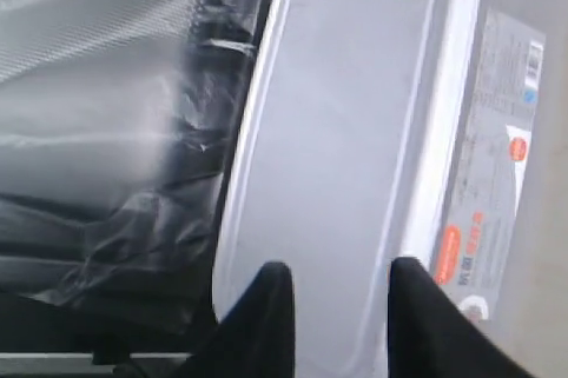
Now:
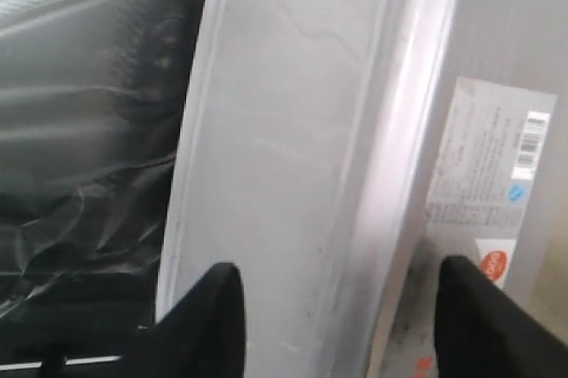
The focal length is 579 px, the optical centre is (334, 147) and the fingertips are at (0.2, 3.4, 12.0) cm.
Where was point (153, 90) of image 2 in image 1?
[210, 120]
